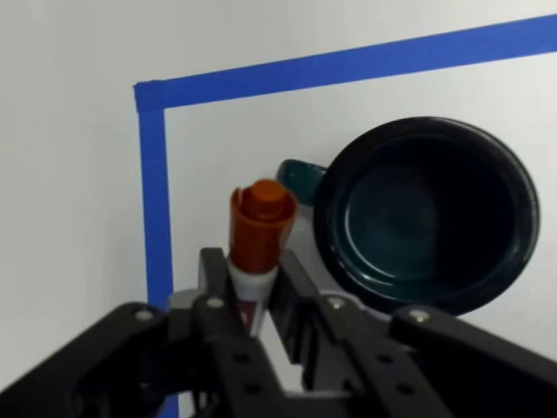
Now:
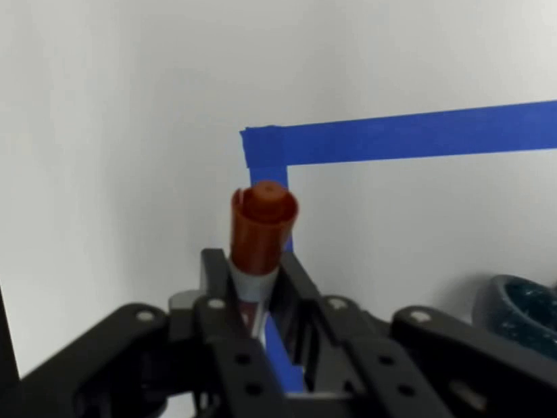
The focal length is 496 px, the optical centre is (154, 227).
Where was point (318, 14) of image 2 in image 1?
[187, 3]
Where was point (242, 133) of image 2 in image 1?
[134, 87]
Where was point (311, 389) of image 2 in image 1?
on the gripper
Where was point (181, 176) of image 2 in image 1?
[90, 122]
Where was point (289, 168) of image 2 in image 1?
[166, 110]
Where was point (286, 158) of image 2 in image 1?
[167, 103]
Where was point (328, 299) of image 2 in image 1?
on the gripper
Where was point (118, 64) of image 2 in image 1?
[51, 41]
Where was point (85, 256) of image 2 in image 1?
[10, 195]
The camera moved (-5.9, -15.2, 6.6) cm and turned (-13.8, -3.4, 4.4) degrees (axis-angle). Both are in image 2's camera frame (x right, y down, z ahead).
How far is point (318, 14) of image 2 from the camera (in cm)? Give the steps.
Match in image 1: (187, 3)
Lens distortion: small
Without the rotation = (187, 3) rotated by (13.8, 3.4, -4.4) degrees = (199, -167)
Disparity in y = -167 - 14 = -181 px
Pixels from centre = -167 - 227 = -394 px
Depth = (focal length * move down - pixels from centre * move ahead) / disparity = (496 * (-15.2) - (-394) * 6.6) / (-181) = (-7539.2 - (-2600.4)) / (-181) = -4938.8 / (-181) = 27.3 cm
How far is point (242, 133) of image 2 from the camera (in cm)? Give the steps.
Match in image 1: (134, 87)
Lens distortion: small
Without the rotation = (134, 87) rotated by (13.8, 3.4, -4.4) degrees = (146, -53)
Disparity in y = -53 - 133 = -186 px
Pixels from centre = -53 - 227 = -280 px
Depth = (focal length * move down - pixels from centre * move ahead) / disparity = (496 * (-15.2) - (-280) * 6.6) / (-186) = (-7539.2 - (-1848)) / (-186) = -5691.2 / (-186) = 30.6 cm
